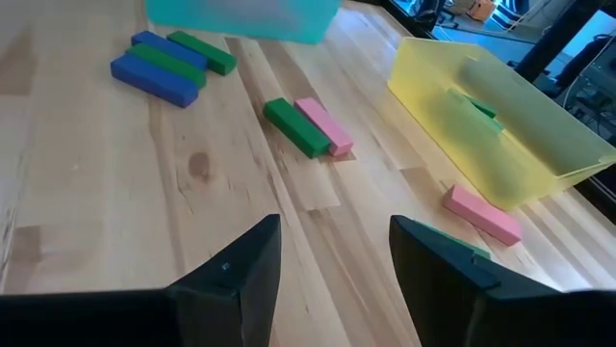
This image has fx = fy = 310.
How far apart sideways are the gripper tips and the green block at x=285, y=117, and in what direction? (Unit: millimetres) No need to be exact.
39 left

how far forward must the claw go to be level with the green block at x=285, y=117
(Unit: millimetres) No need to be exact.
215

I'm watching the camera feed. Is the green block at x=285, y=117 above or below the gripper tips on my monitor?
above

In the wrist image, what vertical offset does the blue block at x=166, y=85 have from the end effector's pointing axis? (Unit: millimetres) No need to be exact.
31 up

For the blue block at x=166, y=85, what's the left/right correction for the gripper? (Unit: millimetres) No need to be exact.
148 left

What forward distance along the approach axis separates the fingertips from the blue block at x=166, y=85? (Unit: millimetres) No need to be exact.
202

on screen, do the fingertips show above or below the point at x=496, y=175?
below

